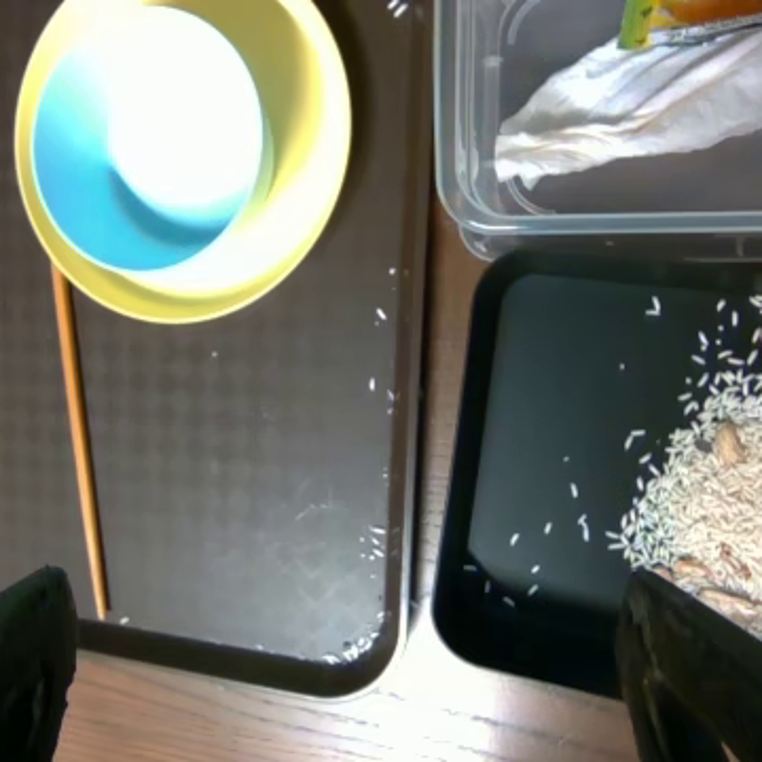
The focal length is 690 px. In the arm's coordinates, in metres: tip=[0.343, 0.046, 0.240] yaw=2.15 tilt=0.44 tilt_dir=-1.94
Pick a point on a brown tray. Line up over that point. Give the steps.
Brown tray: pixel (252, 451)
Where the gripper would land: (475, 411)
Offset right in the image ≈ -0.117 m
Offset up in the image ≈ -0.026 m
Image right, in the arm's axes = (cos(yaw), sin(yaw)) = (cos(2.15), sin(2.15)) = (-0.547, 0.837)
Image up, in the arm's axes = (-sin(yaw), cos(yaw)) = (-0.837, -0.547)
Move = offset right × image right + offset up × image up = -0.117 × (-0.547, 0.837) + (-0.026) × (-0.837, -0.547) = (0.086, -0.084) m
New position = tip + move = (0.343, 0.046) + (0.086, -0.084) = (0.429, -0.038) m
Length of the move = √(0.086² + (-0.084)²) = 0.120 m
Already lined up (within 0.02 m)? 0.120 ≥ 0.02, so no
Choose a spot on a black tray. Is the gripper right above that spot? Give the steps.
Black tray: pixel (553, 405)
Where the gripper would land: (475, 411)
Offset right in the image ≈ 0.037 m
Offset up in the image ≈ 0.005 m
Image right, in the arm's axes = (cos(yaw), sin(yaw)) = (cos(2.15), sin(2.15)) = (-0.547, 0.837)
Image up, in the arm's axes = (-sin(yaw), cos(yaw)) = (-0.837, -0.547)
Move = offset right × image right + offset up × image up = 0.037 × (-0.547, 0.837) + 0.005 × (-0.837, -0.547) = (-0.024, 0.028) m
New position = tip + move = (0.343, 0.046) + (-0.024, 0.028) = (0.319, 0.074) m
Length of the move = √((-0.024)² + 0.028²) = 0.037 m
Lined up (within 0.02 m)? 0.037 ≥ 0.02, so no
